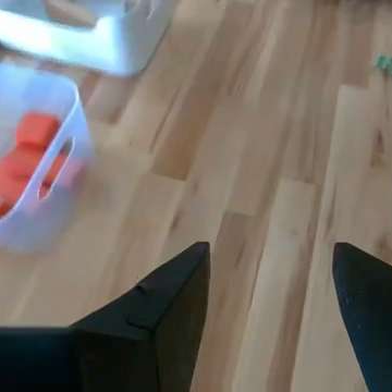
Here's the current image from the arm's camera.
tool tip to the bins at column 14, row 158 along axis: 21 centimetres
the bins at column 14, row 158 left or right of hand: left
